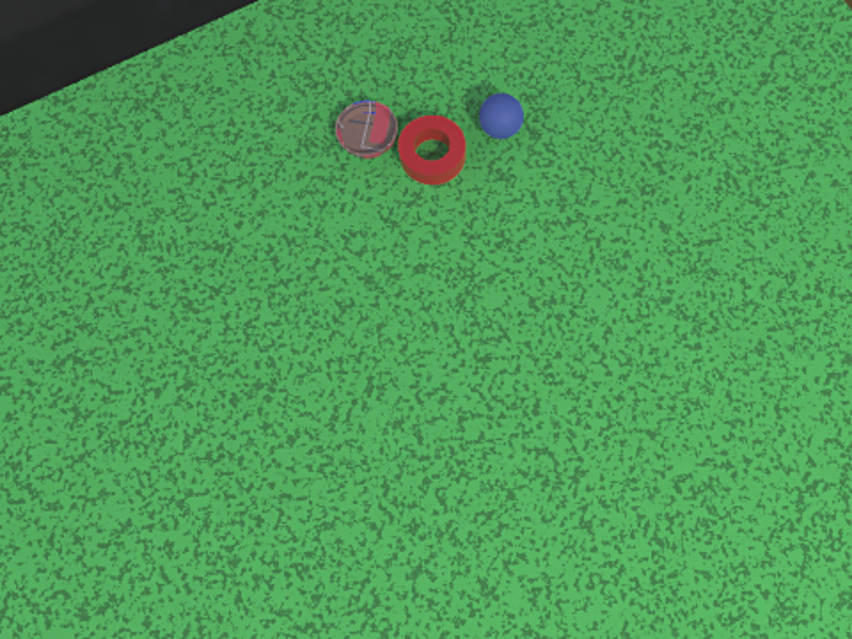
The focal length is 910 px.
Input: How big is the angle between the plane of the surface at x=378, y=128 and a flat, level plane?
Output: 1 deg
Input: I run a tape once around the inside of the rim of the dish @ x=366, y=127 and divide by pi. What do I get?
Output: 52 mm
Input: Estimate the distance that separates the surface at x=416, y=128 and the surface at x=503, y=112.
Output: 79 mm
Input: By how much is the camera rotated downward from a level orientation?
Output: 71 deg
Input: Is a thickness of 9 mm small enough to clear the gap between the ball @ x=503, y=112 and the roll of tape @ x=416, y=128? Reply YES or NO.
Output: YES
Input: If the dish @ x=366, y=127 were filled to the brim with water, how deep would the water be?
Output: 11 mm
